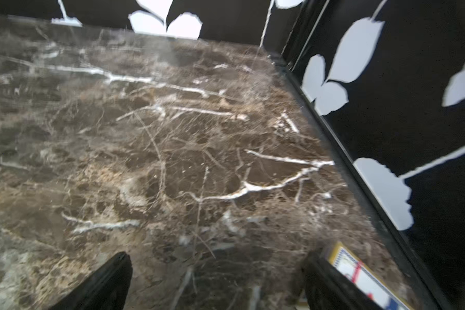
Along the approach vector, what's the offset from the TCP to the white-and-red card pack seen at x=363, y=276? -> 1.9 cm
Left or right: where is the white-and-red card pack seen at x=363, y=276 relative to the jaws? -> right
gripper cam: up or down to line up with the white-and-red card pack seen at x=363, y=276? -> down
